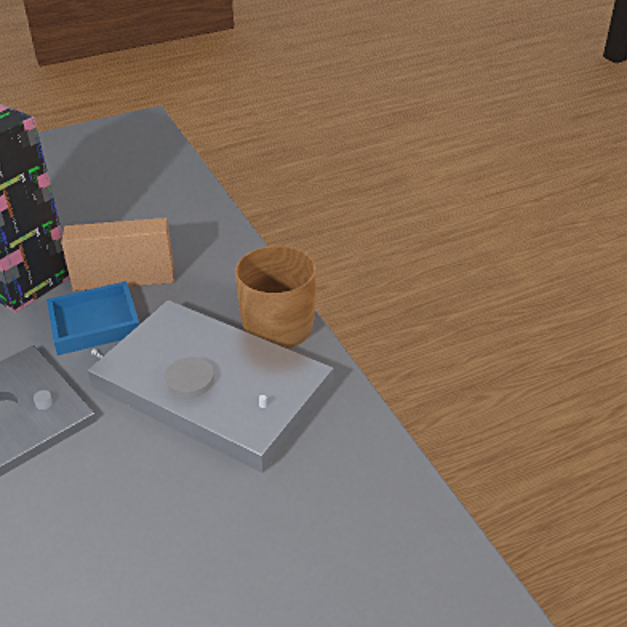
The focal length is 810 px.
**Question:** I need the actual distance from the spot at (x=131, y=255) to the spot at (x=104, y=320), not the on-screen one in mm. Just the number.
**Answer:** 66

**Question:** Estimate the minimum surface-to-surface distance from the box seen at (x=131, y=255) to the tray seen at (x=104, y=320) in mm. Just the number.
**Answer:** 10

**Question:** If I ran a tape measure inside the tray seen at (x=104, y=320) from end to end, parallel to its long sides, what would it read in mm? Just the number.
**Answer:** 63

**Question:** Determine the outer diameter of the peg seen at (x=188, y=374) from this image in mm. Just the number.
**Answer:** 38

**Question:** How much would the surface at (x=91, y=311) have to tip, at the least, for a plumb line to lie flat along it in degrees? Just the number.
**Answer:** 90

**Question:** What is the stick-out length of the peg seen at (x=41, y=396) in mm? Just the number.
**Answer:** 8

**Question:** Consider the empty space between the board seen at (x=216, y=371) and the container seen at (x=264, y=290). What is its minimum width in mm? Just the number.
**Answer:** 6

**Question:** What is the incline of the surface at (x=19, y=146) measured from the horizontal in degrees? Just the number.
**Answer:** 90

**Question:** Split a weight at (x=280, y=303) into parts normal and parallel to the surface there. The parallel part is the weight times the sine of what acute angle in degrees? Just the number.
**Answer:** 90

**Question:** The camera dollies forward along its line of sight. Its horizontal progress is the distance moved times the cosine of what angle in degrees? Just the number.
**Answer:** 40

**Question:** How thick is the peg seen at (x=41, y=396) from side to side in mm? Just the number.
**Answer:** 13

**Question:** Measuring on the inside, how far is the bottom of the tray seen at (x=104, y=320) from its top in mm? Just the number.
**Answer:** 10

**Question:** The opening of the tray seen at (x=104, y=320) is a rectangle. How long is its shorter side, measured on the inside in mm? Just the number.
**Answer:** 53

